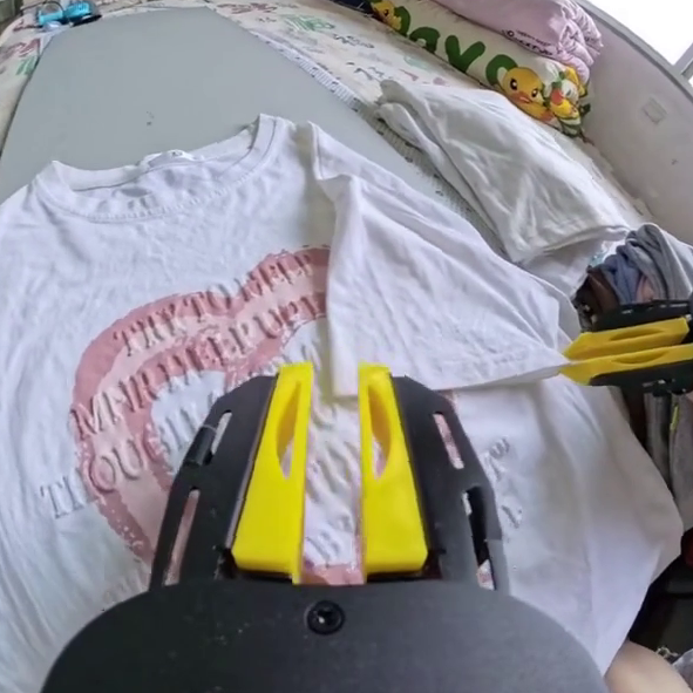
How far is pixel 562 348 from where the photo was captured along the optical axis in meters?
0.319

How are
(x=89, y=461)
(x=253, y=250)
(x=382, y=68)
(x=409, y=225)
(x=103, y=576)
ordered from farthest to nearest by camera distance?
(x=382, y=68) > (x=409, y=225) > (x=253, y=250) > (x=89, y=461) > (x=103, y=576)

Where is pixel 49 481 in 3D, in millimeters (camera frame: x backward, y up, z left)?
(-139, -81, 181)

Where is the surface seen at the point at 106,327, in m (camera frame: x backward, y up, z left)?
(-0.198, 0.015, 0.173)

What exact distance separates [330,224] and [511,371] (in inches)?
8.53

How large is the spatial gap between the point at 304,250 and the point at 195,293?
10.1 centimetres

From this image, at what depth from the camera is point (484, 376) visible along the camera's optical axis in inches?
10.42

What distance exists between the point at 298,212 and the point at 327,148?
13.1 centimetres

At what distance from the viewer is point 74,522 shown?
0.425 ft

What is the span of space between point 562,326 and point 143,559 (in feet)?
1.454

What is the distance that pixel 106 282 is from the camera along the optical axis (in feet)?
0.696

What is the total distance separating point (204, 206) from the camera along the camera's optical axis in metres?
0.271

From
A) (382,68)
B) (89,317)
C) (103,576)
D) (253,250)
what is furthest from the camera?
(382,68)

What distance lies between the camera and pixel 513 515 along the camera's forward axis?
0.218m

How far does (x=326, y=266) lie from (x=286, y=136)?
0.218 m

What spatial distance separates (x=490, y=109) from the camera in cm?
42.7

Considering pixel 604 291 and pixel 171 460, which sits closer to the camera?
pixel 171 460

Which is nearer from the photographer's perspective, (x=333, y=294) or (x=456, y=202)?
(x=333, y=294)

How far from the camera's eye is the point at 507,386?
27.3 centimetres

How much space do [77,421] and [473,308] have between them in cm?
33.0

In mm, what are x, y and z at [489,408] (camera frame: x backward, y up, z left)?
(-255, -51, -119)

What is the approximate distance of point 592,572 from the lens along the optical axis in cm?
21.6

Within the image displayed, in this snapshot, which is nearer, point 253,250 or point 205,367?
point 205,367
